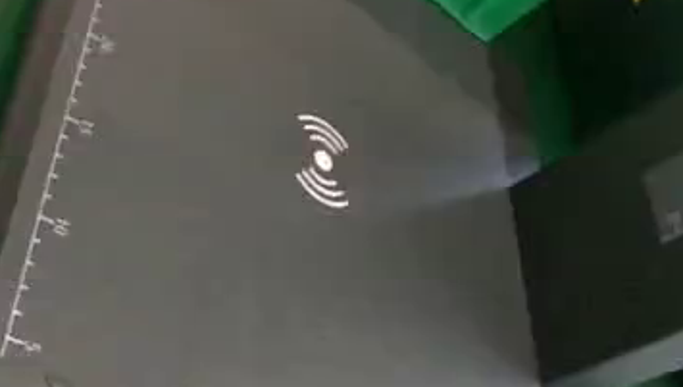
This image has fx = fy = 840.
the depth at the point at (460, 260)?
The depth of the point at (460, 260) is 50.2 centimeters.
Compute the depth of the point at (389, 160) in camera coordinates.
Relative to the camera, the point at (389, 160) sits at a depth of 49.7 centimeters.
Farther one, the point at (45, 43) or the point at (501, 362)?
From the camera's viewpoint, the farther of the point at (45, 43) and the point at (501, 362) is the point at (501, 362).
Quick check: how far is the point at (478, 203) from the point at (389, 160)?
The vector from the point at (478, 203) to the point at (389, 160) has a length of 8.9 centimeters.
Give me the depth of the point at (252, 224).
The point at (252, 224) has a depth from the camera of 37.5 centimeters.
